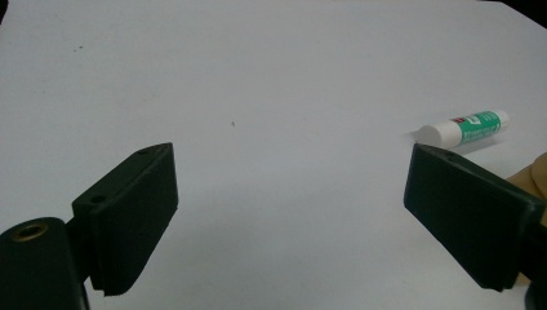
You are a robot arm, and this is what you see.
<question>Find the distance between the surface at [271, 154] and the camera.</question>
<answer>Around 8.8 inches</answer>
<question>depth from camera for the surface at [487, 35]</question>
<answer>Around 17.5 inches</answer>
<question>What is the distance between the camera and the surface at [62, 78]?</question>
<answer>Around 9.3 inches</answer>
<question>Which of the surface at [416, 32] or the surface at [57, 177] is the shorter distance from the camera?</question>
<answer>The surface at [57, 177]</answer>
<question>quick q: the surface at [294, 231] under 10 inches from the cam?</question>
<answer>Yes</answer>
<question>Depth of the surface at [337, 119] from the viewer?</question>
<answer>Around 10.3 inches</answer>
